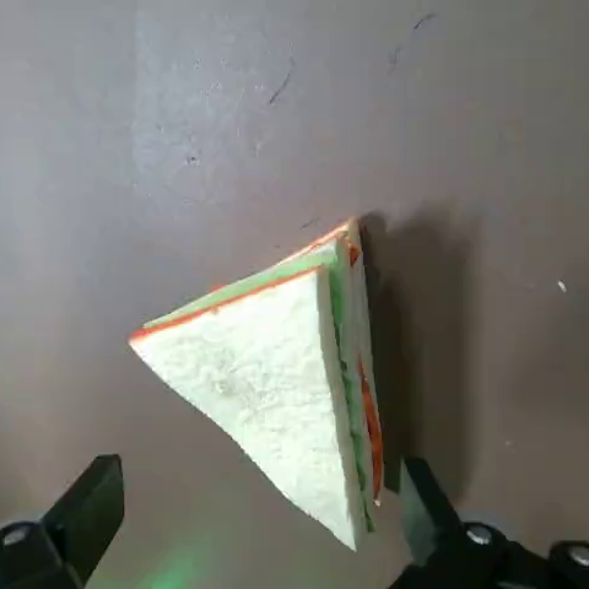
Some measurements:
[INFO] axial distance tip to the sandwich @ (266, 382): 42 mm
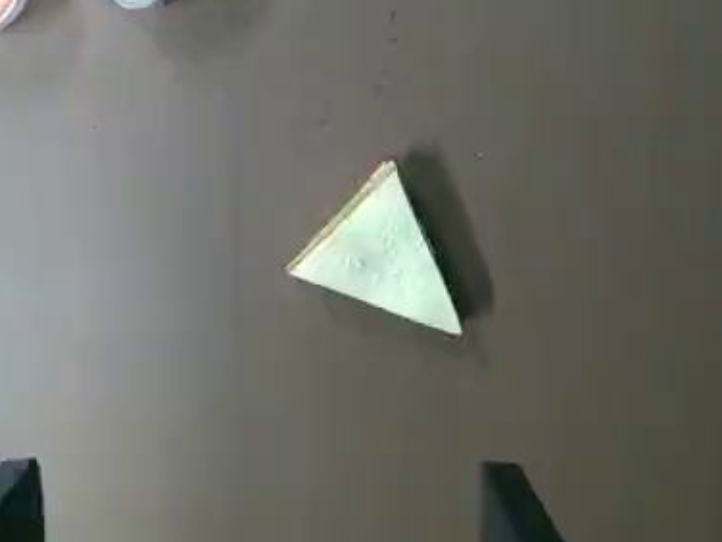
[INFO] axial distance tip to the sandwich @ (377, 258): 420 mm
